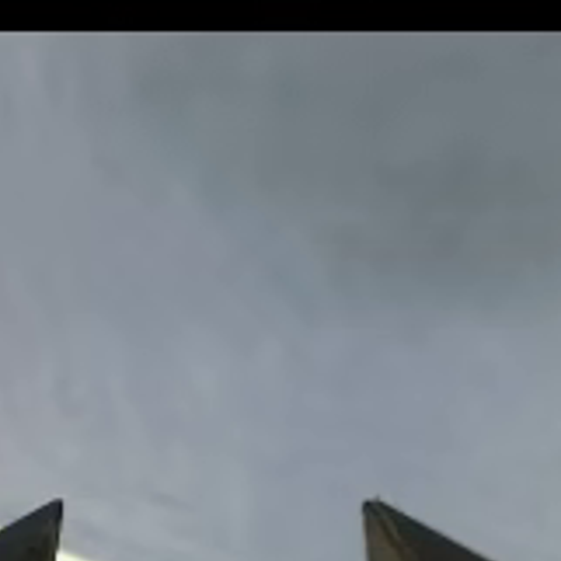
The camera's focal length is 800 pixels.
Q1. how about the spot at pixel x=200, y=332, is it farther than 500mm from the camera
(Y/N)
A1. N.

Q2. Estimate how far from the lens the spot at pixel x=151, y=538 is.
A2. 296mm.

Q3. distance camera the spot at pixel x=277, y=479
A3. 253mm.

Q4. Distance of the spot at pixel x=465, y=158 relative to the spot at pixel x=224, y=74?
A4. 70mm.

